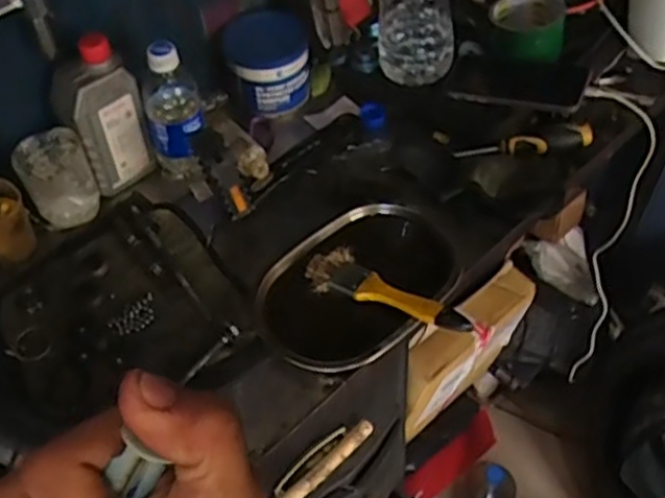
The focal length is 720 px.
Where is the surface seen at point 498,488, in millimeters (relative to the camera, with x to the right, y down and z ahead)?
(270, 389, 1184)

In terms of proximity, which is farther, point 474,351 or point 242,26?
point 474,351

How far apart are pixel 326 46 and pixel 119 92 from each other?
0.955 feet

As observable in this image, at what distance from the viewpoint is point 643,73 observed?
0.922 metres

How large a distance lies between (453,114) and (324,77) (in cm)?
17.7

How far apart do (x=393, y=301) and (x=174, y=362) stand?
0.214 metres

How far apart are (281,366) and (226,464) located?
461 mm

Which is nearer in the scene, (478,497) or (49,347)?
(49,347)

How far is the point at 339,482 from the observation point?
85.1 cm

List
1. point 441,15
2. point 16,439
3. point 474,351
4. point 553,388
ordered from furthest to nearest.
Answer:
point 553,388 > point 474,351 > point 441,15 > point 16,439

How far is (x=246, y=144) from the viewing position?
0.818 metres

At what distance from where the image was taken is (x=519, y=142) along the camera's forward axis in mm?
822

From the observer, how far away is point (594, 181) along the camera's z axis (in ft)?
4.094

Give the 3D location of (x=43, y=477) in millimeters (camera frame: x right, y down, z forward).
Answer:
(-88, 70, 218)

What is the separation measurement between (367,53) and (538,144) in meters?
0.229

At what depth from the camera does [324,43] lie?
90.4 centimetres

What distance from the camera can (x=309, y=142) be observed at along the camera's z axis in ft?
2.758

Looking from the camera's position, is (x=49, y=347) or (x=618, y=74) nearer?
(x=49, y=347)

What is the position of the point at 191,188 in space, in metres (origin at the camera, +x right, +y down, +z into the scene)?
(-0.166, -0.071, 0.840)

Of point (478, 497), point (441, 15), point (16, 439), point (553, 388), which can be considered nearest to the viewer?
point (16, 439)

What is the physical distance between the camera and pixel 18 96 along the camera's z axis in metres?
0.731

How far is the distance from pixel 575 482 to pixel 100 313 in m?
1.083

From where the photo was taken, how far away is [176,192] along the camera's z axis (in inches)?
33.42
